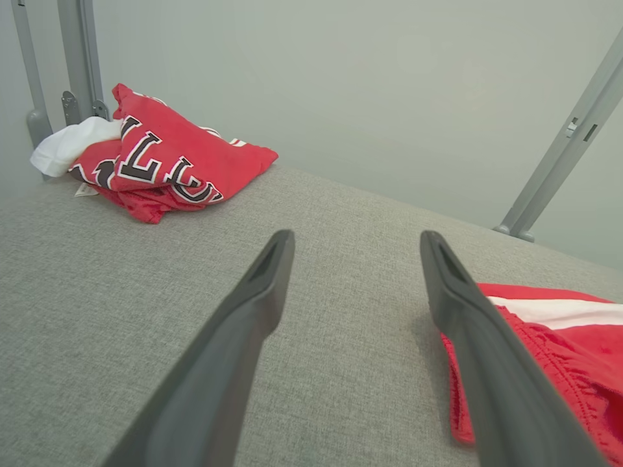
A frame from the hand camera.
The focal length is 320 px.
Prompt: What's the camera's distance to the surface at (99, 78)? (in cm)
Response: approx. 73.2 cm

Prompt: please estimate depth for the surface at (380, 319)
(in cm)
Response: approx. 23.3 cm

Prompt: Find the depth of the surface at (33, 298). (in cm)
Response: approx. 21.1 cm

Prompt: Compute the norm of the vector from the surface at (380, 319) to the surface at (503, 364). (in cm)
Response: approx. 17.8 cm

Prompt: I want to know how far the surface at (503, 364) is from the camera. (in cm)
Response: approx. 6.0 cm

